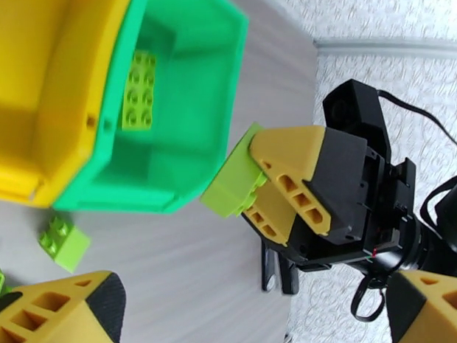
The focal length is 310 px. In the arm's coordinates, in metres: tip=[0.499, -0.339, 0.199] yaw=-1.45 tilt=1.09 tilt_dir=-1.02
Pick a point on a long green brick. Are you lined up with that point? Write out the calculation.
Long green brick: at (138, 91)
Going straight down, the gripper lands at: (29, 202)
Gap right in the image ≈ 0.089 m
Gap up in the image ≈ 0.079 m
Image right, in the arm's axes = (cos(yaw), sin(yaw)) = (cos(-1.45), sin(-1.45)) = (0.121, -0.993)
Image up, in the arm's axes = (-sin(yaw), cos(yaw)) = (0.993, 0.121)
Move = gap right × image right + gap up × image up = 0.089 × (0.121, -0.993) + 0.079 × (0.993, 0.121) = (0.089, -0.079) m
Goal = tip + move = (0.499, -0.339) + (0.089, -0.079) = (0.588, -0.418) m
Distance to move = √(0.089² + (-0.079)²) = 0.119 m
Lined up (within 0.02 m)? 0.119 ≥ 0.02, so no
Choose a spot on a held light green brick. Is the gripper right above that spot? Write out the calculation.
Held light green brick: at (234, 180)
Going straight down, the gripper lands at: (29, 202)
Gap right in the image ≈ 0.062 m
Gap up in the image ≈ 0.025 m
Image right, in the arm's axes = (cos(yaw), sin(yaw)) = (cos(-1.45), sin(-1.45)) = (0.121, -0.993)
Image up, in the arm's axes = (-sin(yaw), cos(yaw)) = (0.993, 0.121)
Move = gap right × image right + gap up × image up = 0.062 × (0.121, -0.993) + 0.025 × (0.993, 0.121) = (0.032, -0.059) m
Goal = tip + move = (0.499, -0.339) + (0.032, -0.059) = (0.531, -0.398) m
Distance to move = √(0.032² + (-0.059)²) = 0.067 m
Lined up (within 0.02 m)? 0.067 ≥ 0.02, so no
